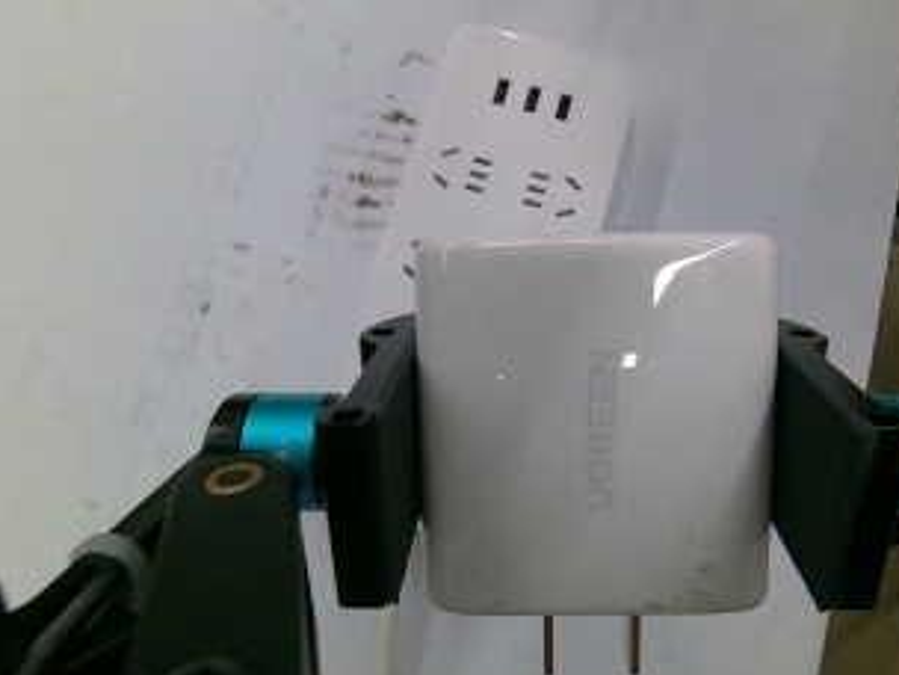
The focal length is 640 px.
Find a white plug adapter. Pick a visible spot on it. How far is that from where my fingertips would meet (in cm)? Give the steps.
Where the fingertips would meet: at (584, 397), depth ≈ 11.4 cm
White plug adapter: at (595, 338), depth ≈ 8.7 cm
Ahead = object depth - fingertip depth = 8.7 - 11.4 = -2.7 cm
Right of the fingertips ≈ -0.1 cm
Down from the fingertips ≈ -1.0 cm
Straight-line distance = √(ahead² + right² + down²) = √((-2.7)² + (-0.1)² + (-1.0)²) = 2.9 cm
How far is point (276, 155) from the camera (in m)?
0.301
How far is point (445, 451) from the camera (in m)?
0.090
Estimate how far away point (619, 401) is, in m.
0.088
